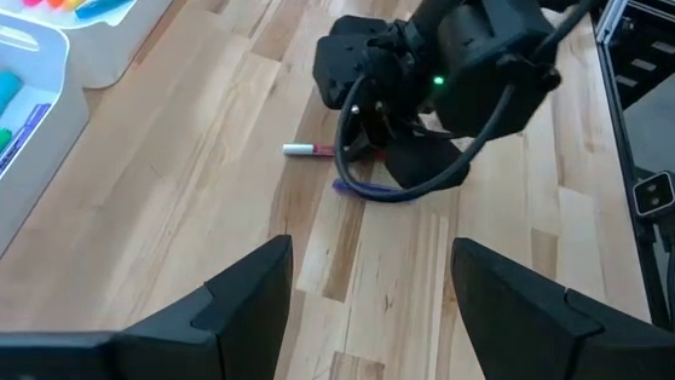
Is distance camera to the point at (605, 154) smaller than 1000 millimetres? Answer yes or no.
Yes
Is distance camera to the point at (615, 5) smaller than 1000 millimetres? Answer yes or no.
Yes
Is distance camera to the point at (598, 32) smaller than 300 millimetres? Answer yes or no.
No
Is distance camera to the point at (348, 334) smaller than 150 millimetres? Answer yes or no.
No
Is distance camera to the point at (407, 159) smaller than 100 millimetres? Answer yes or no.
No
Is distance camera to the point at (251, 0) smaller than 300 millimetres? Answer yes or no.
No
